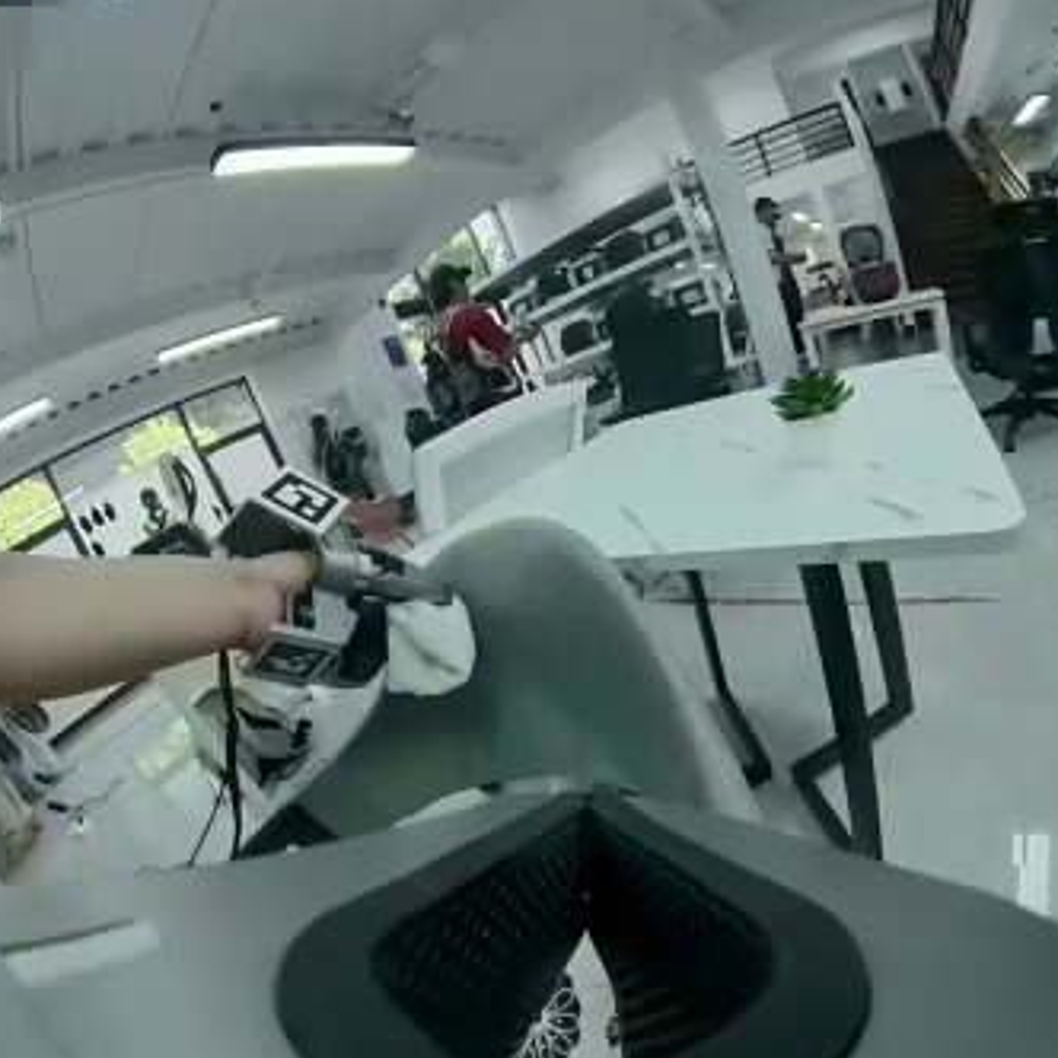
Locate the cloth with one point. (x=425, y=651)
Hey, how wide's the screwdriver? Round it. no screwdriver in this image
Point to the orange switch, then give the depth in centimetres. no orange switch visible
